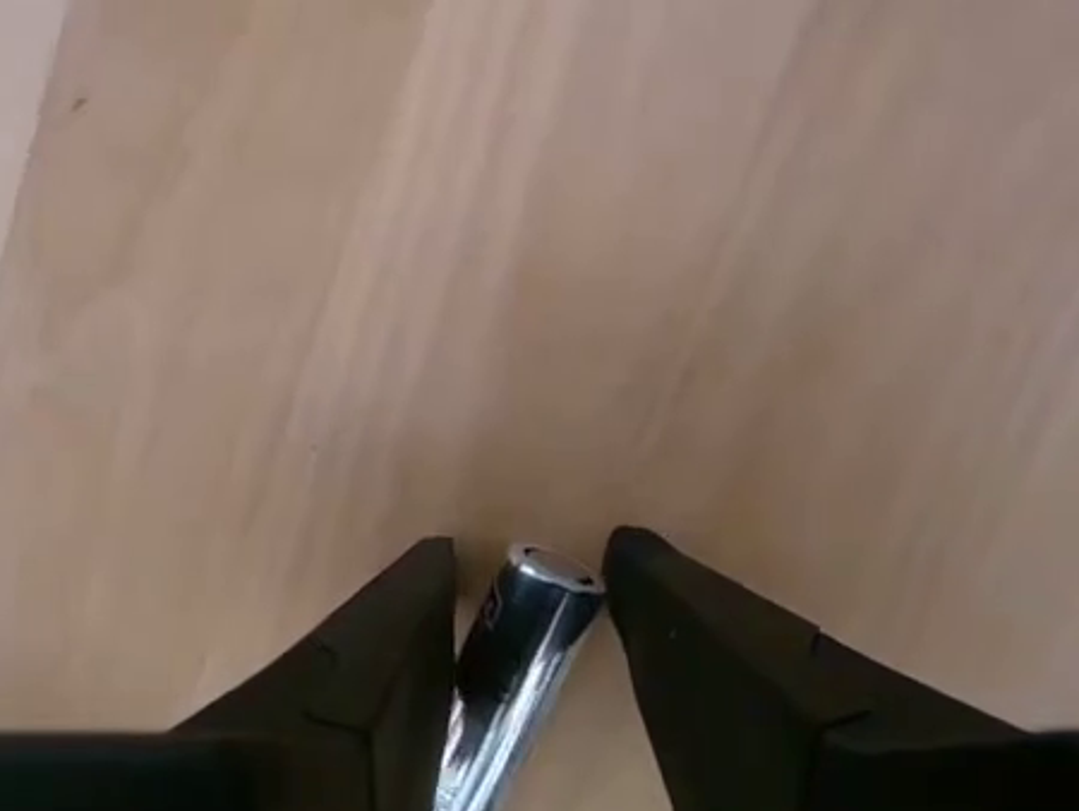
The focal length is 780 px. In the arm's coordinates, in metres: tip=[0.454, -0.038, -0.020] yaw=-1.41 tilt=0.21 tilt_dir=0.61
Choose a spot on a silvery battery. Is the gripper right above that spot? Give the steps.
Silvery battery: pixel (523, 646)
Where the gripper would land: (553, 575)
Offset right in the picture ≈ -0.003 m
Offset up in the picture ≈ -0.001 m
Picture right, in the arm's axes = (cos(yaw), sin(yaw)) = (cos(-1.41), sin(-1.41)) = (0.160, -0.987)
Picture up, in the arm's axes = (-sin(yaw), cos(yaw)) = (0.987, 0.160)
Move = offset right · picture right + offset up · picture up = -0.003 · (0.160, -0.987) + (-0.001) · (0.987, 0.160) = (-0.001, 0.003) m
Goal = tip + move = (0.454, -0.038) + (-0.001, 0.003) = (0.453, -0.035) m
Length of the move = √((-0.001)² + 0.003²) = 0.003 m
Lined up (within 0.02 m)? 0.003 < 0.02, so yes
